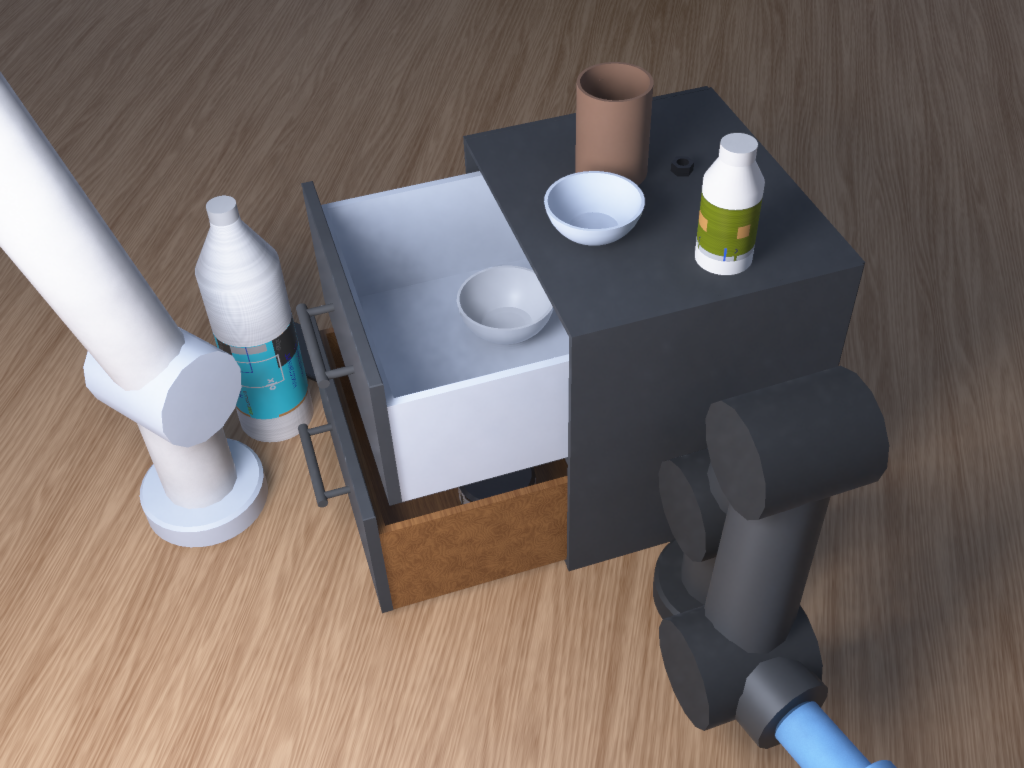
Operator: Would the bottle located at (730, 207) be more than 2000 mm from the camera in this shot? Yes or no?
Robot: No
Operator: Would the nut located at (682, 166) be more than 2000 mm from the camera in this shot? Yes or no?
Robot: No
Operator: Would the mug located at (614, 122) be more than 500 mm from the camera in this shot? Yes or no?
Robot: Yes
